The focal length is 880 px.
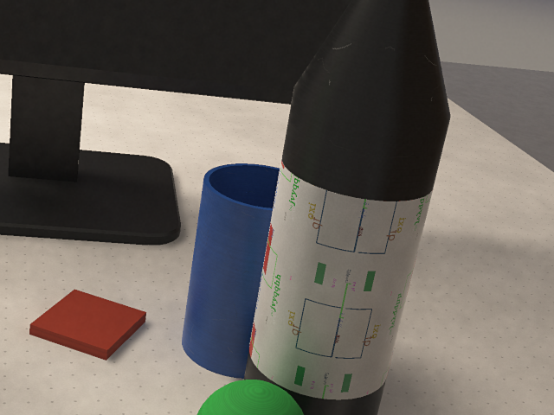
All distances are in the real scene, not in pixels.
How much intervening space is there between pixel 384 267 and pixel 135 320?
7.59 inches

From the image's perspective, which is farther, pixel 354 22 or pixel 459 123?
pixel 459 123

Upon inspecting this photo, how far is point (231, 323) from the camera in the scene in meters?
0.51

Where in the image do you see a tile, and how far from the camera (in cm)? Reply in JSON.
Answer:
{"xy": [88, 324], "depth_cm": 53.4}

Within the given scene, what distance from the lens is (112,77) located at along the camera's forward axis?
26.98 inches

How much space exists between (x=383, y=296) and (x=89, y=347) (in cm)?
18.7

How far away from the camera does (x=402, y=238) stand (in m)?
0.42

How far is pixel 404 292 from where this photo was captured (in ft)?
1.45

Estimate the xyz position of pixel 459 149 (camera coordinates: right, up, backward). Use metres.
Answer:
(0.209, 0.067, -1.016)

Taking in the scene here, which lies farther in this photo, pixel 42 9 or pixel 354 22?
pixel 42 9

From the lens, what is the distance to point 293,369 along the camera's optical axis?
1.452 ft

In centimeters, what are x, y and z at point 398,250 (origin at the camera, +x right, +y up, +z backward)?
(5.8, -2.0, -42.1)

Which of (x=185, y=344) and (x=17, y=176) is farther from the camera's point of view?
(x=17, y=176)

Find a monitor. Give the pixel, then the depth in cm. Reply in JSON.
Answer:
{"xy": [53, 97], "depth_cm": 69.4}

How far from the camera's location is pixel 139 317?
1.807 feet

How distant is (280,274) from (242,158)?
17.55 inches

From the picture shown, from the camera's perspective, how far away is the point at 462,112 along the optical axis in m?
1.17

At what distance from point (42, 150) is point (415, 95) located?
15.90 inches

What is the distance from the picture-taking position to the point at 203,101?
1.03 m
